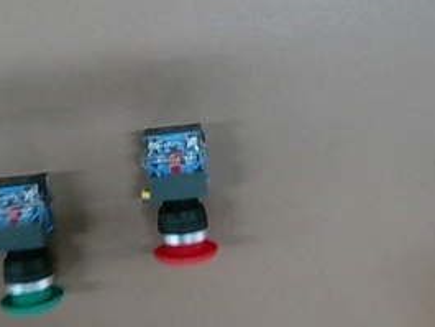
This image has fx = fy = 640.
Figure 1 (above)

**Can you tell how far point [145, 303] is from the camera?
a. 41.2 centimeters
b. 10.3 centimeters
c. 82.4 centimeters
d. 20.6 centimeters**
a

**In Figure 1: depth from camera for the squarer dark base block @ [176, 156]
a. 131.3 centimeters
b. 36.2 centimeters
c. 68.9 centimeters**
b

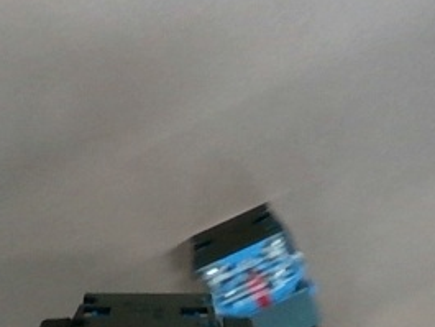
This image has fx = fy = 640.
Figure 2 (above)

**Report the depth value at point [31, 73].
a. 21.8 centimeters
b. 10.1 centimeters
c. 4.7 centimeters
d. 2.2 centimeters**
a

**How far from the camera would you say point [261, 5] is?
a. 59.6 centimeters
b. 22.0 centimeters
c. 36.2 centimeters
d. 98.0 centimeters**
b

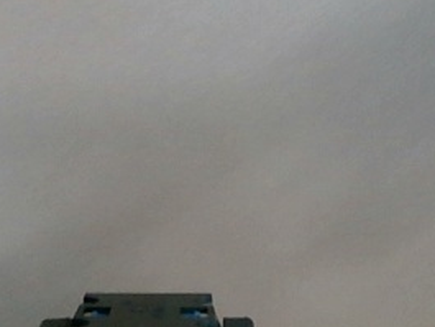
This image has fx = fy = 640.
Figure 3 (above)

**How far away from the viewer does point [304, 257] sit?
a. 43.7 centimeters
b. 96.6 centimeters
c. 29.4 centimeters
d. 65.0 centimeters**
c

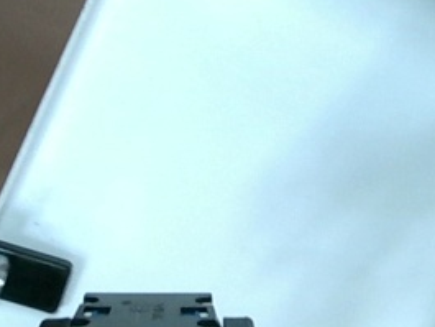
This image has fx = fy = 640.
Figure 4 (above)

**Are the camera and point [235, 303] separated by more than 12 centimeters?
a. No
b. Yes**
b

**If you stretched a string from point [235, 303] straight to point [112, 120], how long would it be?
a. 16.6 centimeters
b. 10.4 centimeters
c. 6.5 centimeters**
b

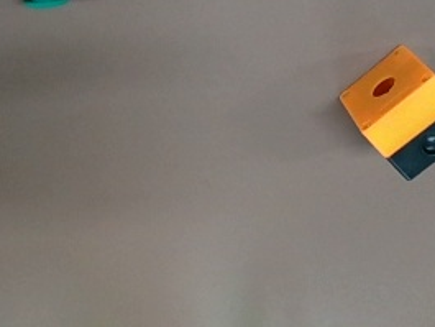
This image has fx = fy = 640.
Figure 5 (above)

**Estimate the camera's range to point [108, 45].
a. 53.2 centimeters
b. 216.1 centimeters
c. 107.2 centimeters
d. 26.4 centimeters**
a

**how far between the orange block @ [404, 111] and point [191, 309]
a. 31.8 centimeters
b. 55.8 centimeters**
a

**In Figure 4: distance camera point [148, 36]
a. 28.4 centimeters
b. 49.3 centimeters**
a

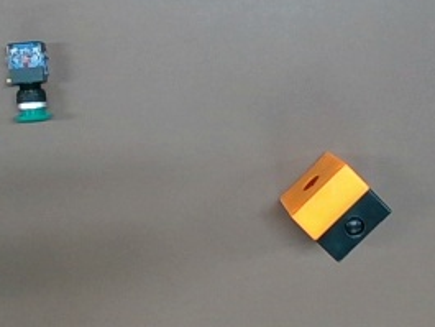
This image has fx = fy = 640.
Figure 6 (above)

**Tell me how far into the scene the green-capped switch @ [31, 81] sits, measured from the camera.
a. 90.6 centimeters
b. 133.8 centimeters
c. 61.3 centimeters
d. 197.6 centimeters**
c

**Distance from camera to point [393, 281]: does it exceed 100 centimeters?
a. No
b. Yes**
a

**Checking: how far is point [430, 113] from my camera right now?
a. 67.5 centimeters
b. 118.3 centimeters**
a

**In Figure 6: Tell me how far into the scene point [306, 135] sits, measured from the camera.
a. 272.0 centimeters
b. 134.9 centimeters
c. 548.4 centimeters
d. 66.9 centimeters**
d

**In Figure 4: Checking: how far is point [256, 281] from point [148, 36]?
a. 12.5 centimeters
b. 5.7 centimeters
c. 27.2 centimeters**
a

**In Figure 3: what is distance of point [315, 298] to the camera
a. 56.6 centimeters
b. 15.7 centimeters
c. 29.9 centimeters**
c

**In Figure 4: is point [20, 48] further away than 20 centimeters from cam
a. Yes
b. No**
a

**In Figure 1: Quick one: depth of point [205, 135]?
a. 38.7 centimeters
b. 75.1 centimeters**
a

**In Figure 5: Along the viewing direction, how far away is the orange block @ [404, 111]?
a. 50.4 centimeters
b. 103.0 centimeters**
a

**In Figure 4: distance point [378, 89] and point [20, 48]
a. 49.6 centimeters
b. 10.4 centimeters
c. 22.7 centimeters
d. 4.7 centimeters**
c

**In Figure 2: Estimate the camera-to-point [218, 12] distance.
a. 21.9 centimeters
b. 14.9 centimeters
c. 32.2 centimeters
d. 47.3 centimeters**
a

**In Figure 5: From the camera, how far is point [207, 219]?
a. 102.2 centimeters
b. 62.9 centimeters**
b

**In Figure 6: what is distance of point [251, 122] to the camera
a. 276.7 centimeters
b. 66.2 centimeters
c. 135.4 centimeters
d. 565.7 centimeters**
b

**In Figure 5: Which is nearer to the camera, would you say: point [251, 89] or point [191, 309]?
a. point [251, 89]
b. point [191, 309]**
a

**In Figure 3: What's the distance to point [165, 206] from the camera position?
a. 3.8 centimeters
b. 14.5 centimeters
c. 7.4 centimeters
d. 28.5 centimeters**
d

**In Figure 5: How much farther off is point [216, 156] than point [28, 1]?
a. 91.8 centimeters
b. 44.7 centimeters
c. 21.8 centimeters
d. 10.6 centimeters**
d

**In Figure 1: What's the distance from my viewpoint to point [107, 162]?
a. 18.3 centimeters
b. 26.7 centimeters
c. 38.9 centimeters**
c

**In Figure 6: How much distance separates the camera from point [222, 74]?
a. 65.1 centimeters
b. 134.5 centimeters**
a

